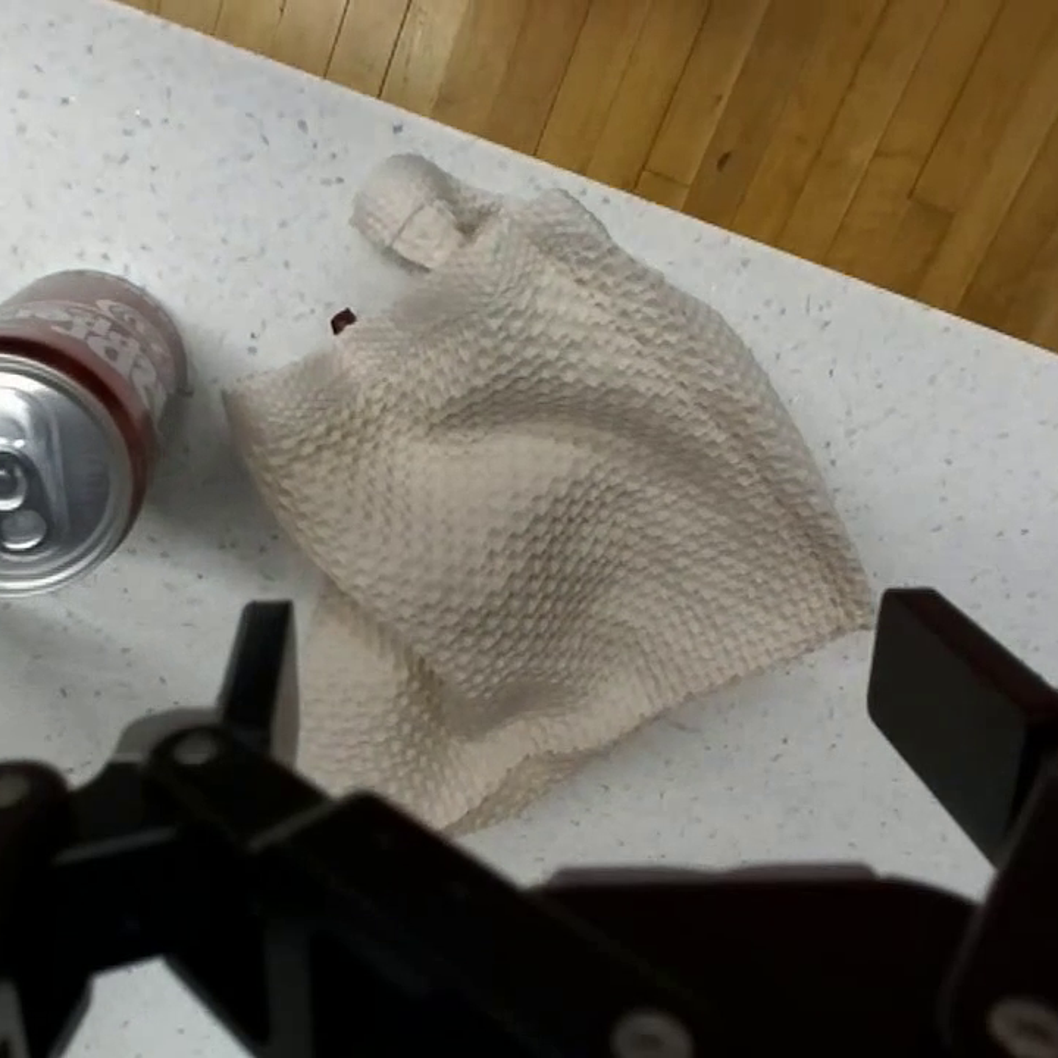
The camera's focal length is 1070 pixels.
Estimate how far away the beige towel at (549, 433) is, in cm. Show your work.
True size ≈ 12.8 cm
Edges: (313, 559), (735, 335)
Size in pixels = √((735 - 313)² + (559 - 335)²) = 478 px
Depth = focal length · true size / size in pixels = 1070 · 12.8 / 478 = 28.7 cm
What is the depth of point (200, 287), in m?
0.314
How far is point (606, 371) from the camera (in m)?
0.277
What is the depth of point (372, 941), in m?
0.083
